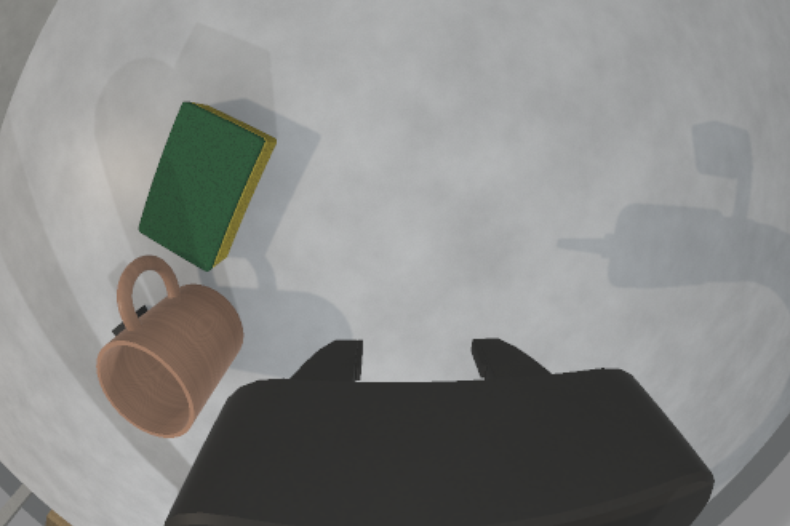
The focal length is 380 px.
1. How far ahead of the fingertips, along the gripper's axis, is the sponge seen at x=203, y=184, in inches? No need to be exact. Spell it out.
four inches
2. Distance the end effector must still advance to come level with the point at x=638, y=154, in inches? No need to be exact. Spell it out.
five inches
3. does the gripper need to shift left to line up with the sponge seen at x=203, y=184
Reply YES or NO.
YES
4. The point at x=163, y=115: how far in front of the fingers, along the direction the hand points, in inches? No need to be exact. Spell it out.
six inches
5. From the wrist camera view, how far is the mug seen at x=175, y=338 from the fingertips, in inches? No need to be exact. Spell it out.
six inches
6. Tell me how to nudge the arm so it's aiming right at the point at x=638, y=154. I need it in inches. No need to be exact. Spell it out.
right: seven inches / up: three inches
